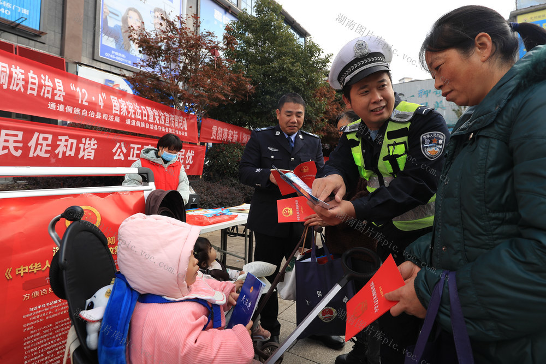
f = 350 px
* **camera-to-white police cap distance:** 46.4 inches
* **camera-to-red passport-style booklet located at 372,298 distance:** 33.1 inches
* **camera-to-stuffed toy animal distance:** 35.4 inches
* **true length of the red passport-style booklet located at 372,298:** 8.6 inches
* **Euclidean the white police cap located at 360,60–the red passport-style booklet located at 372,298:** 30.3 inches
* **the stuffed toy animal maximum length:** 7.4 inches
